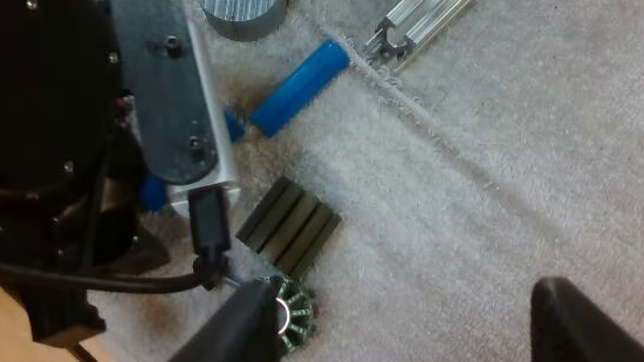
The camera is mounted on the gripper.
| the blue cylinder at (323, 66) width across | 0.7 inches |
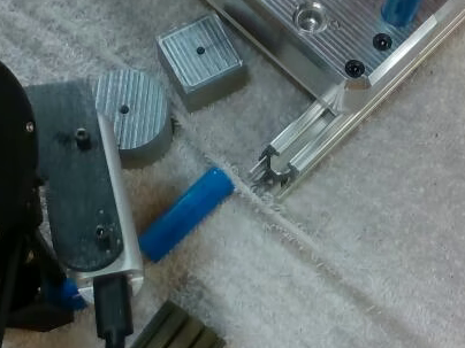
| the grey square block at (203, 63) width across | 1.6 inches |
